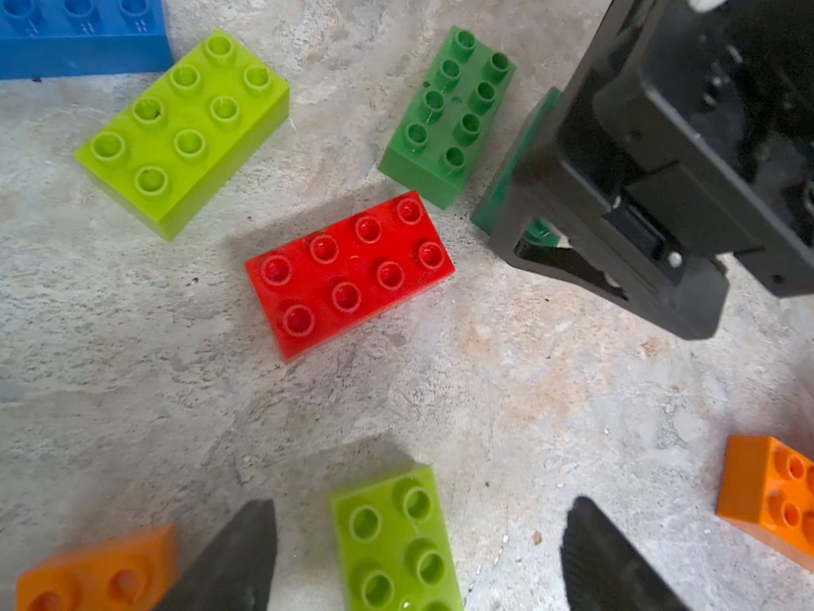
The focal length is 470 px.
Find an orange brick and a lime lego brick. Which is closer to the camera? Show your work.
Orange brick: pixel (779, 494), depth ≈ 17.2 cm
Lime lego brick: pixel (188, 133), depth ≈ 14.6 cm
Compare the depths: 14.6 < 17.2
Answer: lime lego brick
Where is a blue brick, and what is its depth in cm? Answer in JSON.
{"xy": [28, 13], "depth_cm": 14.3}
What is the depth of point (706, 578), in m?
0.172
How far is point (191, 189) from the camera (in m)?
0.145
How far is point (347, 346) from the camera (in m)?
0.162
